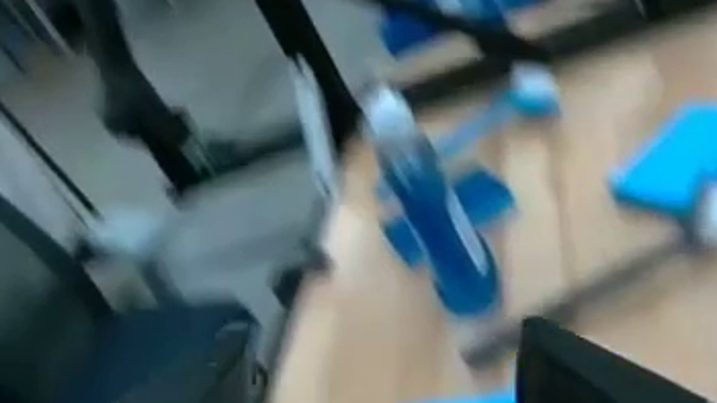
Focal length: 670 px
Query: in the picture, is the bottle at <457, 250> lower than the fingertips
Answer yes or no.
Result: No
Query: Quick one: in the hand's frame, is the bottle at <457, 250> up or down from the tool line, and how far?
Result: 0.114 m down
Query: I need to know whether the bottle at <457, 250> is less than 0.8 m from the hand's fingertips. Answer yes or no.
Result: Yes
